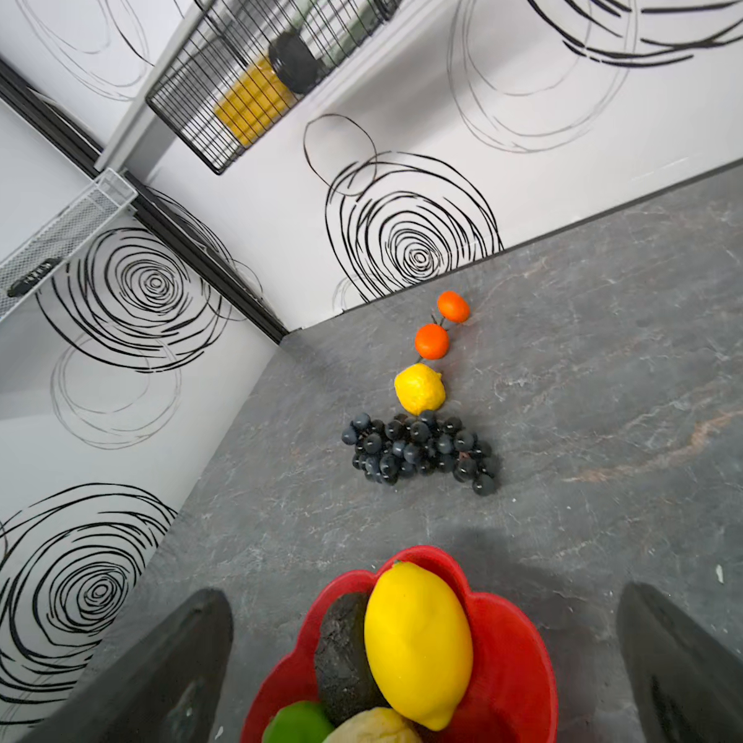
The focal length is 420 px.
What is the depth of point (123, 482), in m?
0.72
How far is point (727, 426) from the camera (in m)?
0.29
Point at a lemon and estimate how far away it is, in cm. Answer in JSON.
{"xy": [417, 625], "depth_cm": 25.8}
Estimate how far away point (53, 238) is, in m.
0.64
